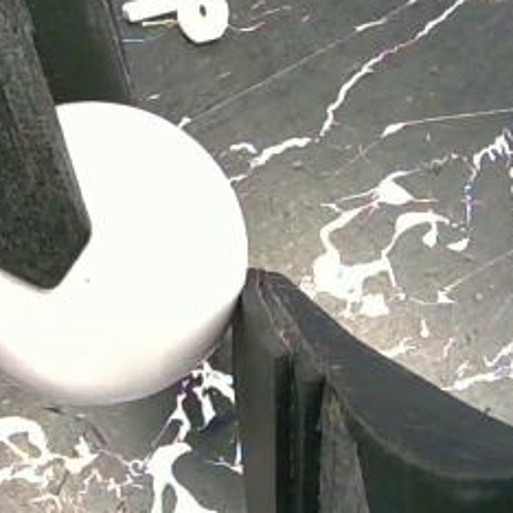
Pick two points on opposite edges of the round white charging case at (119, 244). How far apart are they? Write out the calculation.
Real span ≈ 4.7 cm
Edges: (5, 372), (204, 150)
Span in the image = √((204 − 5)² + (372 − 150)²) = 298 px
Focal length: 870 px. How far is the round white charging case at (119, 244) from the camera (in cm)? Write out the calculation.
Distance = focal length × real span ÷ span in the image = 870 × 4.7 ÷ 298 = 13.7 cm
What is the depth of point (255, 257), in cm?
25.9
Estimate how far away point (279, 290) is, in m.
0.127
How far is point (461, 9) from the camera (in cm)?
26.5
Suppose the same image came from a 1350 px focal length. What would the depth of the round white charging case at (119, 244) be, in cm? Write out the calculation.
Distance = focal length × real span ÷ span in the image = 1350 × 4.7 ÷ 298 = 21.3 cm
